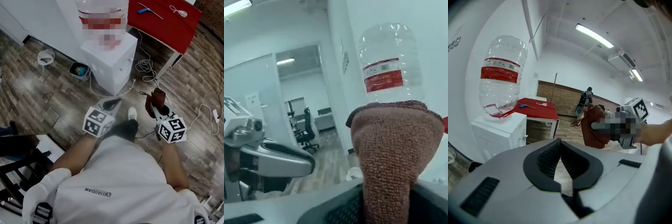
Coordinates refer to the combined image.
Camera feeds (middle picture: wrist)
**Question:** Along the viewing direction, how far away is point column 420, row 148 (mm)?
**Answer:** 67 mm

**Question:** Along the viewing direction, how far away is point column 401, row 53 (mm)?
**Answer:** 408 mm

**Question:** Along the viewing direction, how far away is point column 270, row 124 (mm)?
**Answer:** 2872 mm

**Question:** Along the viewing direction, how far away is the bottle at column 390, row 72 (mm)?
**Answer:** 421 mm

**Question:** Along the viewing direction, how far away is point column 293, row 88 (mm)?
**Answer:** 5484 mm

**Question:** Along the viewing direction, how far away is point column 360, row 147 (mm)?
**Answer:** 84 mm

